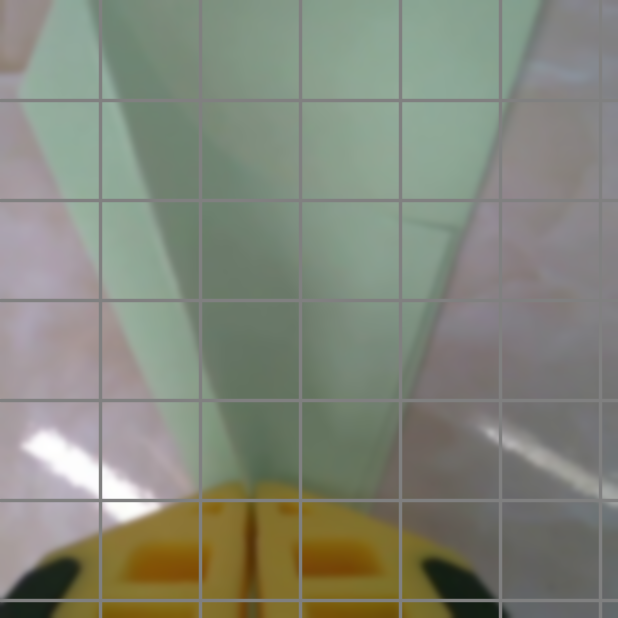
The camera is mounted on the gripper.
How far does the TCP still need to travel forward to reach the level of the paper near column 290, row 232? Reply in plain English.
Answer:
Counting only the direction the gripper points, the paper near column 290, row 232 is ahead of the jaw tips by 24 millimeters.
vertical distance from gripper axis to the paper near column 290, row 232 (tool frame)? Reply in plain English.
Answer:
In the gripper's frame, the paper near column 290, row 232 sits relative to its pointing line, up or down, at 45 millimeters up.
